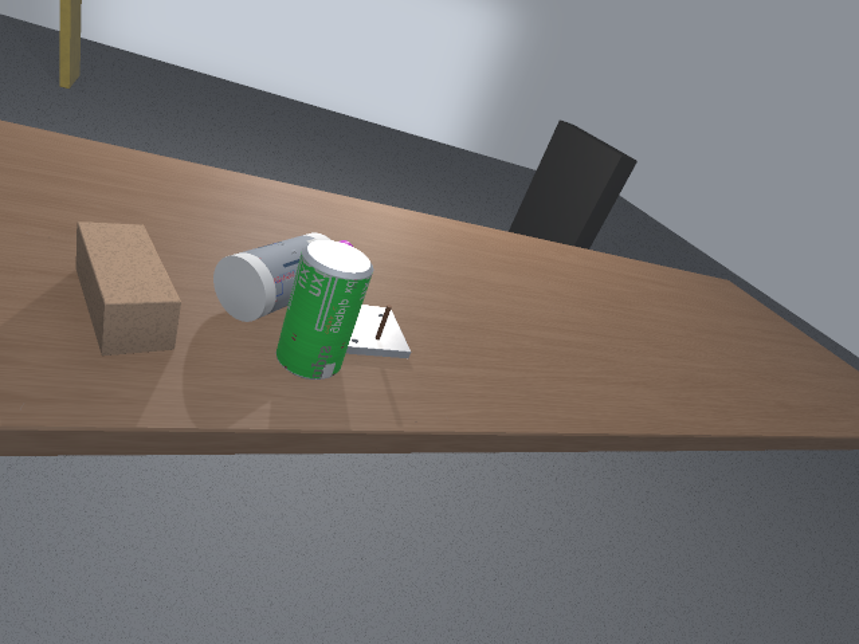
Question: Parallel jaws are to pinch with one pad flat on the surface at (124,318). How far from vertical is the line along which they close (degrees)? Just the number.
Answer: 90

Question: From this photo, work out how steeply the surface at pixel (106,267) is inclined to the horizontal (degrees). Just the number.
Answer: 0

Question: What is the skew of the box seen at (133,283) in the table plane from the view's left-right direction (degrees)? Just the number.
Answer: 54

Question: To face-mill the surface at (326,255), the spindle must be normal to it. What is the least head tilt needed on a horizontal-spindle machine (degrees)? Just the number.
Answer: 90

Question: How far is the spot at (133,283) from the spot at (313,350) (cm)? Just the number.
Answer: 16.2

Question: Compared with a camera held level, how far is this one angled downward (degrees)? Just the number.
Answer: 29

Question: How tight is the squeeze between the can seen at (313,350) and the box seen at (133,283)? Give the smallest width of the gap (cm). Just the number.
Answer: 9.0

